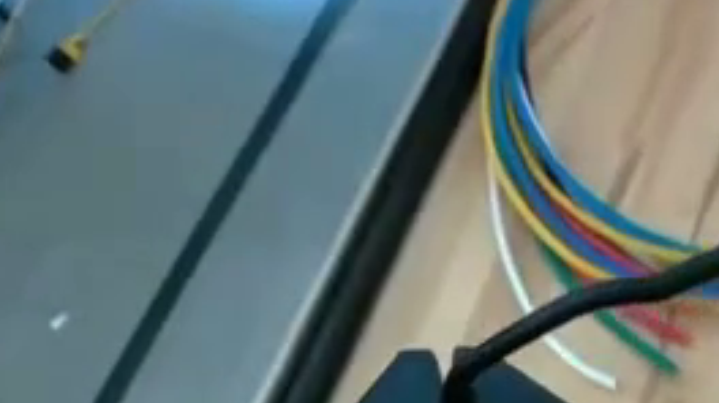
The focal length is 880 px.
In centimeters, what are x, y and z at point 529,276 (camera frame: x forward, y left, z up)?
(40.4, -7.8, -3.5)

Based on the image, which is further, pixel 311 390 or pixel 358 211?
pixel 358 211

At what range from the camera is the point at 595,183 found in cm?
42.0

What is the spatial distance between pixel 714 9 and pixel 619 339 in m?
0.19

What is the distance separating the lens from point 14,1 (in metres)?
3.23

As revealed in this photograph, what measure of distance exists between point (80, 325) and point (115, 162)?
0.51 metres

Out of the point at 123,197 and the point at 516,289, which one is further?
the point at 123,197

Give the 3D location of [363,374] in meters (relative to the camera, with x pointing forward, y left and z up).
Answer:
(0.415, -0.002, -0.083)

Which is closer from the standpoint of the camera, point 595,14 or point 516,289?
point 516,289

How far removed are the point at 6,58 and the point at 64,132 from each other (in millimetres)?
673

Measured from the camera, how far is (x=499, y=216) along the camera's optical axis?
0.43 meters

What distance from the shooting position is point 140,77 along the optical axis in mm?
2480

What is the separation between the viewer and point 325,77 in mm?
2065

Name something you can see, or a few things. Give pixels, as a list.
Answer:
- coloured wires [674, 251]

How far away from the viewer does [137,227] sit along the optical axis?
206.0cm

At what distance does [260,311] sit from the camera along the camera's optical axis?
169.4cm

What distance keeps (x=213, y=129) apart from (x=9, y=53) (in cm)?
123.0

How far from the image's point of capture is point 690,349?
347 millimetres
